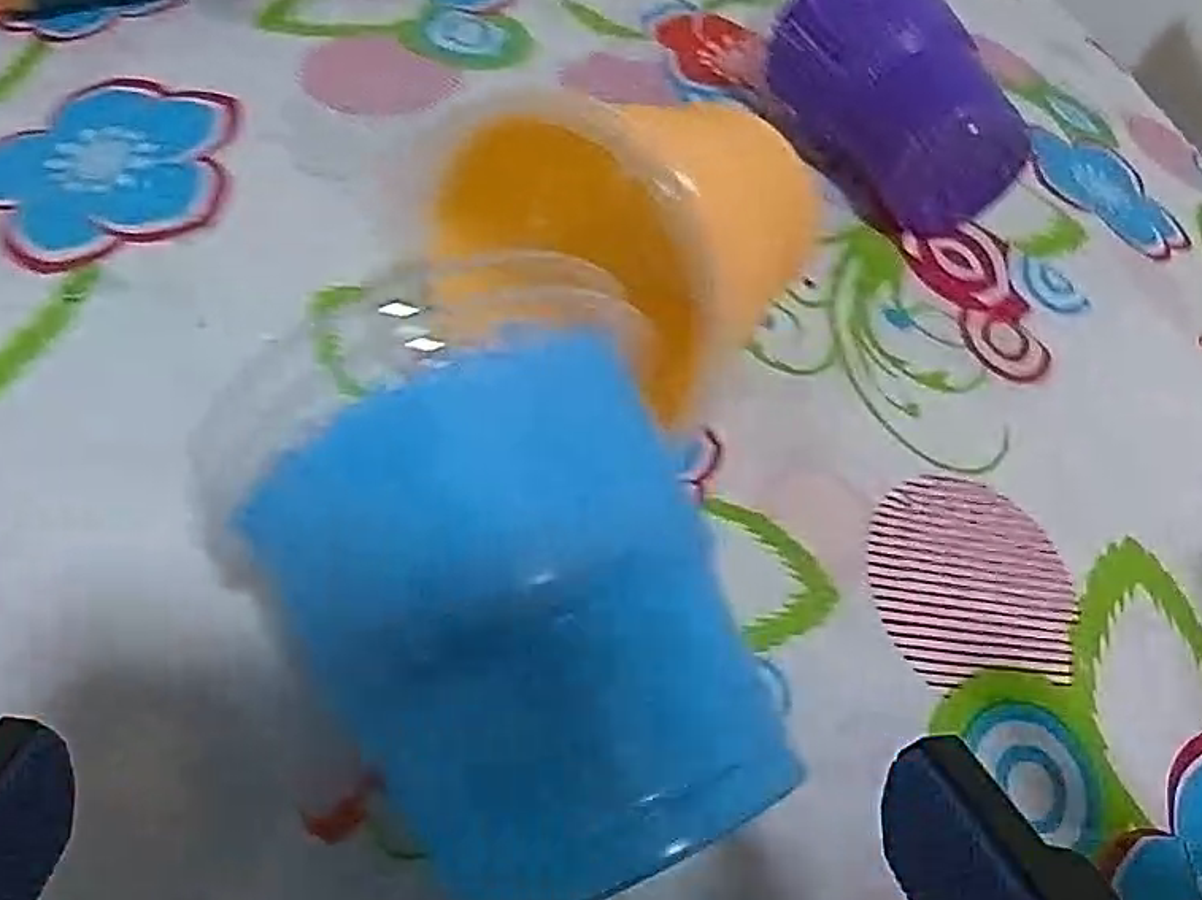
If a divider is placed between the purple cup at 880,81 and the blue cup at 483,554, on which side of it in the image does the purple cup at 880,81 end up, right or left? right
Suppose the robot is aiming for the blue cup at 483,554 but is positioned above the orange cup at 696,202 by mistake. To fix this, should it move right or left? left
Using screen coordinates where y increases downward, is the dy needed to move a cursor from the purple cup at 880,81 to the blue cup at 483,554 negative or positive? positive
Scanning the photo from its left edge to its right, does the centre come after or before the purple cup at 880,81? before
